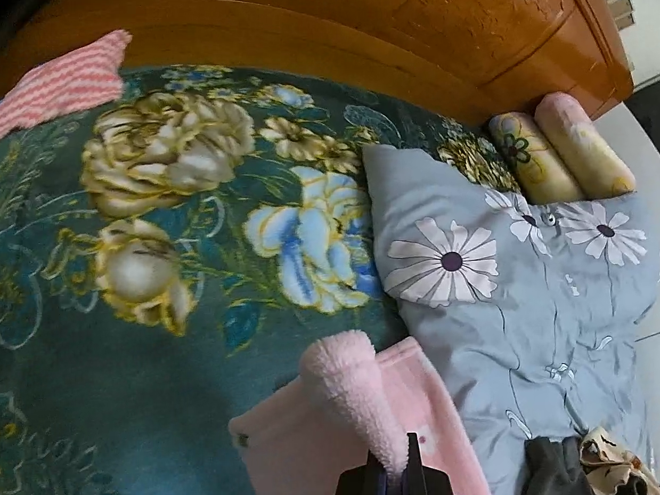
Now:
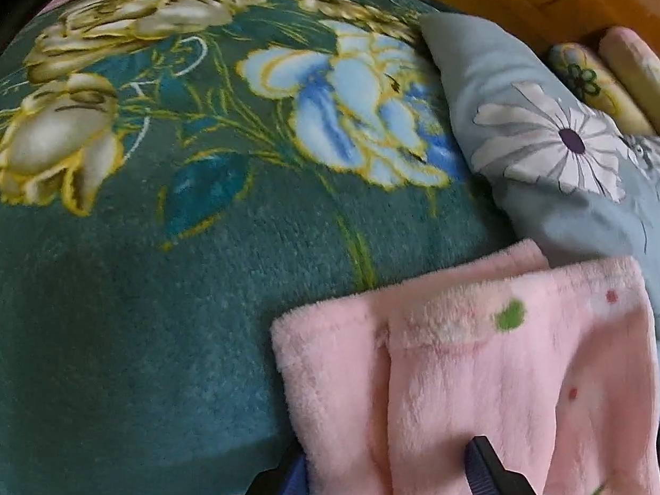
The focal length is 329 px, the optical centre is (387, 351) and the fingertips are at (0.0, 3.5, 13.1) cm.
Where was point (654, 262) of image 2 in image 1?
[516, 332]
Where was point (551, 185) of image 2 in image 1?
[424, 304]
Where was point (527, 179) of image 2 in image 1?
[412, 300]
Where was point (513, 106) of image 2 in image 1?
[412, 242]
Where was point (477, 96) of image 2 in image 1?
[390, 234]
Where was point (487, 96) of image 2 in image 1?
[397, 235]
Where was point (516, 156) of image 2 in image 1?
[408, 283]
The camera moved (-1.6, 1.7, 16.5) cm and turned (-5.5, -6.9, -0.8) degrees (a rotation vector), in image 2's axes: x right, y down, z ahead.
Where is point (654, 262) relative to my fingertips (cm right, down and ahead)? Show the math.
In image 1: (516, 332)
Lens distortion: too large to triangulate
Depth ≈ 20.1 cm
Right of the camera ≈ 22.5 cm
Down from the camera ≈ -7.5 cm
From the fingertips = (right, down, depth) - fingertips = (22.5, -7.5, 20.1) - (0.0, 3.5, 13.1) = (22.5, -11.0, 7.0) cm
Between the fingers? no
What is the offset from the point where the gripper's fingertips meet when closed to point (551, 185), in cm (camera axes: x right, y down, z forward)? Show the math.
In image 1: (424, 304)
Lens distortion: too large to triangulate
Depth ≈ 16.2 cm
Right of the camera ≈ 9.9 cm
Down from the camera ≈ -10.0 cm
From the fingertips = (right, down, depth) - fingertips = (9.9, -10.0, 16.2) - (0.0, 3.5, 13.1) = (9.9, -13.5, 3.1) cm
Between the fingers? no
